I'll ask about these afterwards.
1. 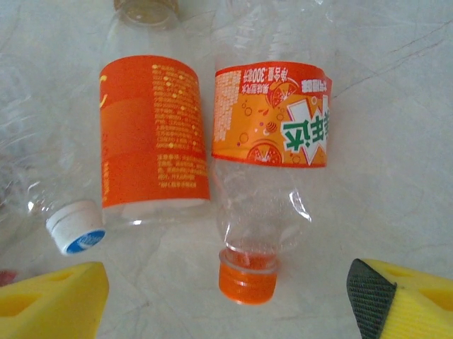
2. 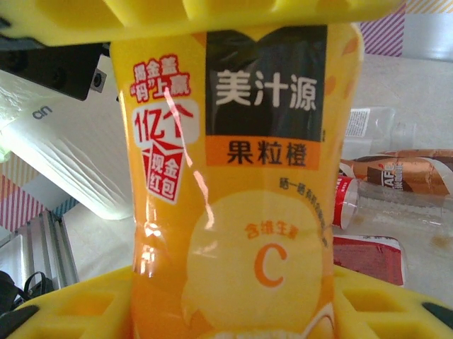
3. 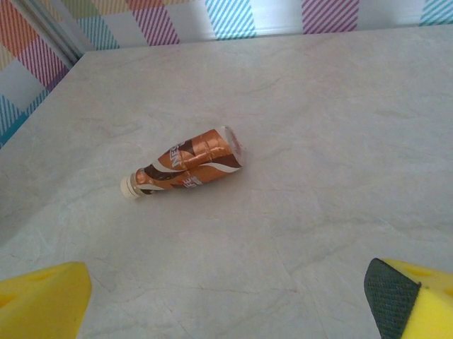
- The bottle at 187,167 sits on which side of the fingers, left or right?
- Left.
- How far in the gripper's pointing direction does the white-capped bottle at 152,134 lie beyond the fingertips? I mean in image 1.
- 60 mm.
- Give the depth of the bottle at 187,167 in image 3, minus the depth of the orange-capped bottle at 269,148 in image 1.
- 219 mm.
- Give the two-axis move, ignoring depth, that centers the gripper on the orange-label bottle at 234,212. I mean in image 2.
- Right 1 mm, up 42 mm.
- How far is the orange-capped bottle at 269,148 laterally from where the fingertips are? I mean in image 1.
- Right 17 mm.
